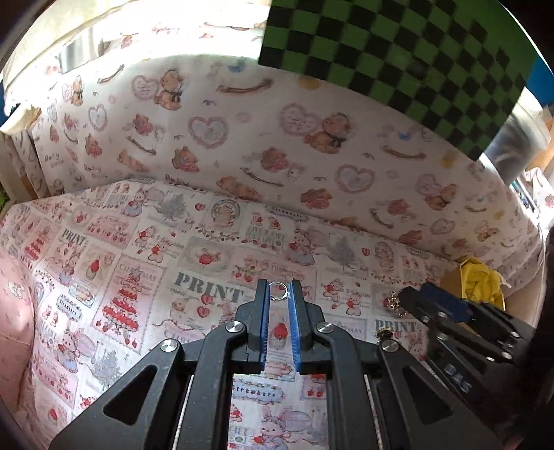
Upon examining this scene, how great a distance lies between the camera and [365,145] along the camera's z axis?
0.479 feet

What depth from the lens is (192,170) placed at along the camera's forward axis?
19.2cm

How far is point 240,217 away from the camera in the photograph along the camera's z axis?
0.200m

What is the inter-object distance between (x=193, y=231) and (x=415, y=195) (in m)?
0.212

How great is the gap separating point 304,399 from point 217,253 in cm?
13.7

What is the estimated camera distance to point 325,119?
13.5cm

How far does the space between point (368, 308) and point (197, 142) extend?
0.214 meters

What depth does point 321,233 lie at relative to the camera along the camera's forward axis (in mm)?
211

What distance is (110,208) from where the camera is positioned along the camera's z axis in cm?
18.1

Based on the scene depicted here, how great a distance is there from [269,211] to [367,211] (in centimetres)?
10.1

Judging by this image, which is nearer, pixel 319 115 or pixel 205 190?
pixel 319 115

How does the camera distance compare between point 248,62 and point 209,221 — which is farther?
point 209,221

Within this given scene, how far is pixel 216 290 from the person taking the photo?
6.05 inches

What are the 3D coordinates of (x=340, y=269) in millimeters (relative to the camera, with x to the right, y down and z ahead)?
(61, 36, 192)

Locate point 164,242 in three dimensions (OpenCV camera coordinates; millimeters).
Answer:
(-97, 9, 168)

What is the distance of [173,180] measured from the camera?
0.205 metres

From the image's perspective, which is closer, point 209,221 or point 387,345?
point 387,345

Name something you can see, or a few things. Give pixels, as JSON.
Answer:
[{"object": "small silver ring", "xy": [278, 290]}]
